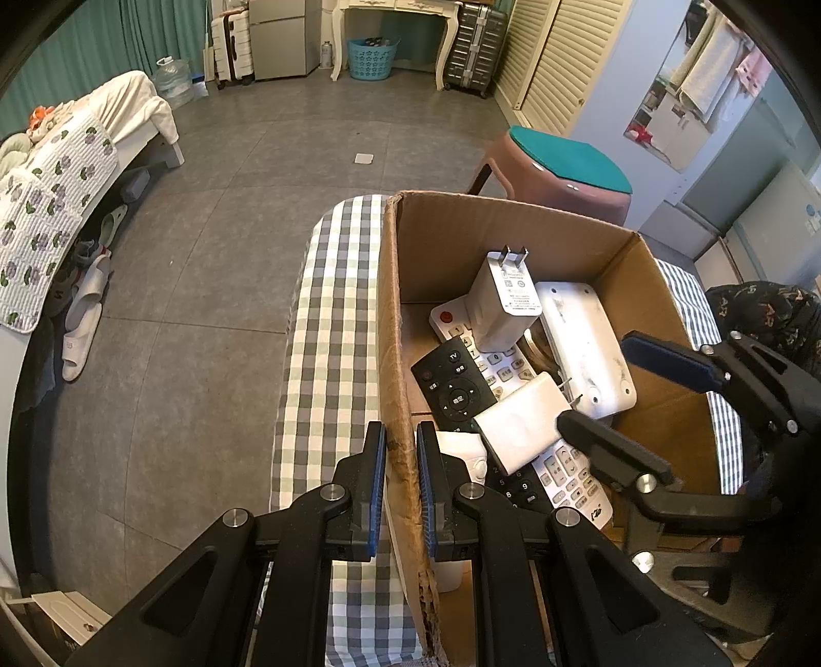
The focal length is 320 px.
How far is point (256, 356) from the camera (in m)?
0.746
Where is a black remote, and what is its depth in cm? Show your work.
Position in the image: (457, 392)
Opposite edges: (428, 405), (482, 375)
Span in pixels = sqrt((482 - 428)**2 + (405 - 375)**2) = 62 px
Real span ~ 4.1 cm
Distance from the camera = focal length * real span / span in pixels = 320 * 4.1 / 62 = 21.2 cm
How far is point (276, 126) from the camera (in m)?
1.190
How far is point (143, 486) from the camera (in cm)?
56.9
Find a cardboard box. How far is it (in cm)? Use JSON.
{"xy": [437, 239], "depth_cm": 17.8}
